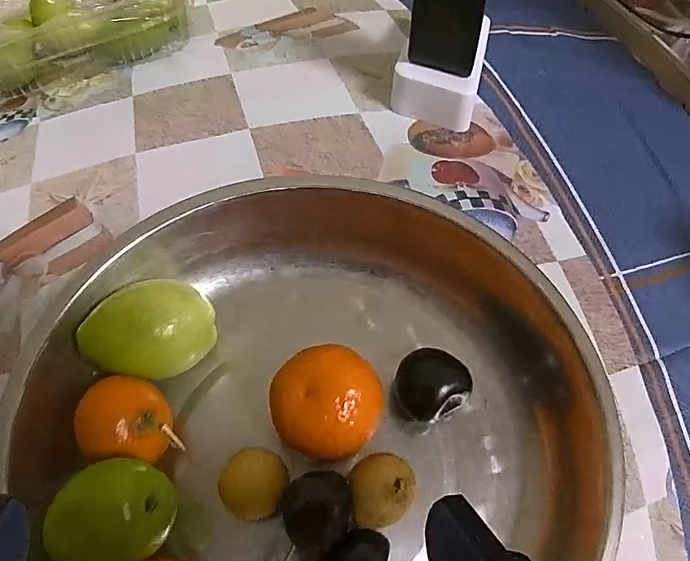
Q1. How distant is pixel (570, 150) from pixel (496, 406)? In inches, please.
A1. 7.0 inches

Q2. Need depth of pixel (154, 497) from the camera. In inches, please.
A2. 5.2 inches

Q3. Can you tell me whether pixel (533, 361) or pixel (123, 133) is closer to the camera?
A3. pixel (533, 361)

